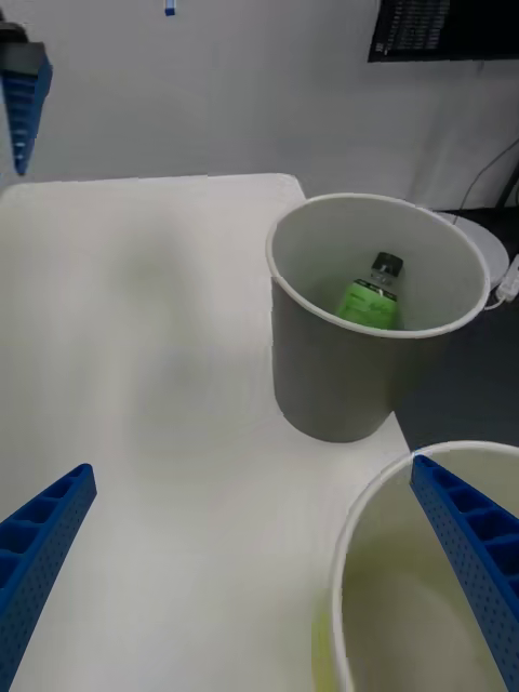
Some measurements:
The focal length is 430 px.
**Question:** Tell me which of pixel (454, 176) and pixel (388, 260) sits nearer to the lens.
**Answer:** Pixel (388, 260).

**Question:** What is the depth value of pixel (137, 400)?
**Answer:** 1.8 ft.

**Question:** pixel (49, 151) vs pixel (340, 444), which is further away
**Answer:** Pixel (49, 151).

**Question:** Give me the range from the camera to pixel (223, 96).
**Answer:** 5.1 ft.

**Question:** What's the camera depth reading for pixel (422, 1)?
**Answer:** 3.9 ft.

